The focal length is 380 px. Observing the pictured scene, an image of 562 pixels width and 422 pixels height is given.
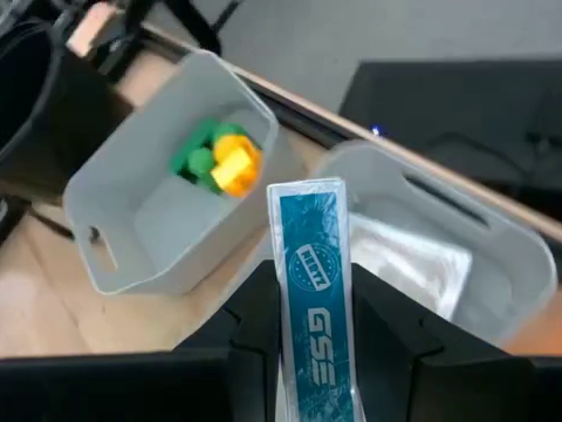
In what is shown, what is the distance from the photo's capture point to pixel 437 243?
249 mm

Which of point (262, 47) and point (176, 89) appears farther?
point (262, 47)

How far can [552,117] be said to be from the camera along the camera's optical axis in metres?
0.579

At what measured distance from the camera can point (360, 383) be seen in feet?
0.279

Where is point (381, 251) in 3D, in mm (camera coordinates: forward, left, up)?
(266, -70, -28)

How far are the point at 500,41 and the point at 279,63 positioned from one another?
771mm

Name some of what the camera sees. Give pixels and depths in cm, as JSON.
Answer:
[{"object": "playing card", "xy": [310, 294], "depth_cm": 9.0}]

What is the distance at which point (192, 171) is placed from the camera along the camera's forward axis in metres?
0.349

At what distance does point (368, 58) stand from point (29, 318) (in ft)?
4.200

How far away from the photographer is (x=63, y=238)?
1.500 ft

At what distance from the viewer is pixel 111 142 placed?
34.2 cm

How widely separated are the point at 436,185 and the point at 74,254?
40.6cm

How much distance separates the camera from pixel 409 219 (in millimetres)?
265

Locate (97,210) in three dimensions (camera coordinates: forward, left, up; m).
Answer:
(0.362, 0.177, 0.001)

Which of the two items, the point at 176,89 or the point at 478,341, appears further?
the point at 176,89

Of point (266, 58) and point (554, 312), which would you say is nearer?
point (554, 312)

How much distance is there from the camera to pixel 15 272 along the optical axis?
0.477 meters

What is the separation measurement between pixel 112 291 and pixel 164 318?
0.079 m
